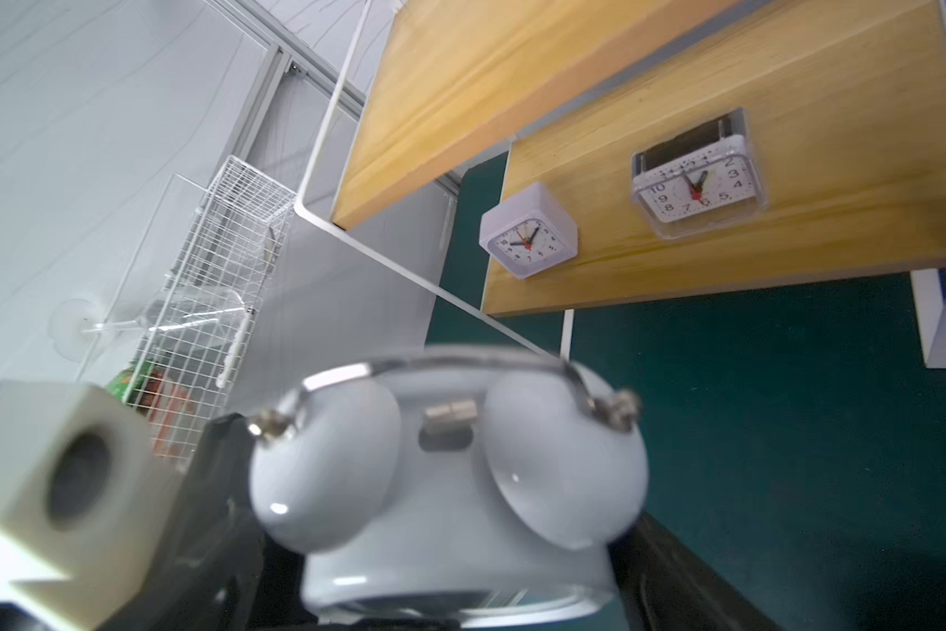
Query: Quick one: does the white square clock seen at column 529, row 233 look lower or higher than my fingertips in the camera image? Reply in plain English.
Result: The white square clock seen at column 529, row 233 is higher in the camera image.
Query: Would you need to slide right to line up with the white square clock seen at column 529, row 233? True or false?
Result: True
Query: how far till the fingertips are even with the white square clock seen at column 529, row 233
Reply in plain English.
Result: The along-axis distance from the fingertips to the white square clock seen at column 529, row 233 works out to 22.4 cm.
